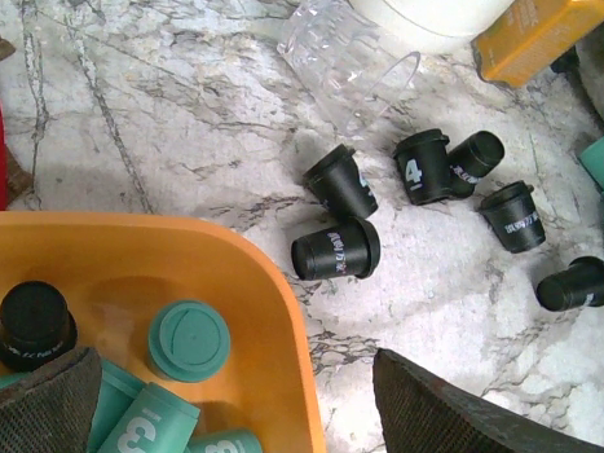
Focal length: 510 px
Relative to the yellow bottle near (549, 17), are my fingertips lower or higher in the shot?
Lower
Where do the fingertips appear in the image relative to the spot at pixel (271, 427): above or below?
Above
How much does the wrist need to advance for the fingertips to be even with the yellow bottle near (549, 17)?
29.4 centimetres
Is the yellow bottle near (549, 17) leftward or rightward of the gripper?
Right
